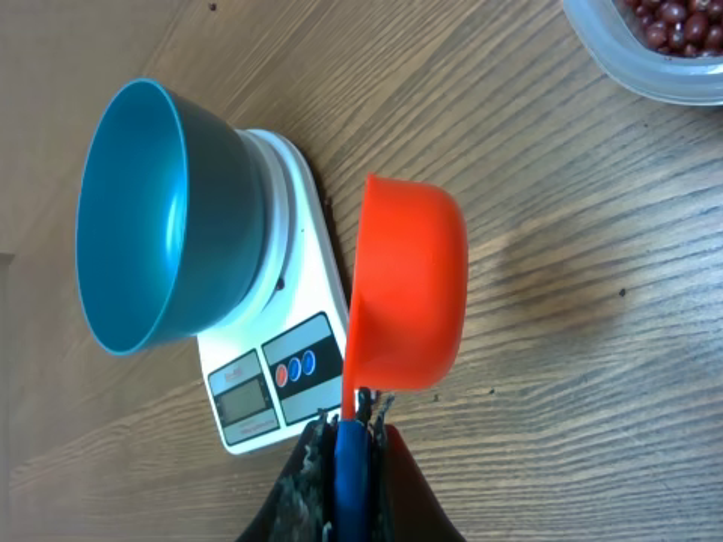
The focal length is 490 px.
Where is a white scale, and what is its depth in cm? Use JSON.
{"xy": [271, 348], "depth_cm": 32.3}
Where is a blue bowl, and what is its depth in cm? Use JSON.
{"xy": [170, 196], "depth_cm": 37.4}
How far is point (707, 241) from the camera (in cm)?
18.3
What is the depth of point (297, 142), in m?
0.356
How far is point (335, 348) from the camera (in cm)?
28.7
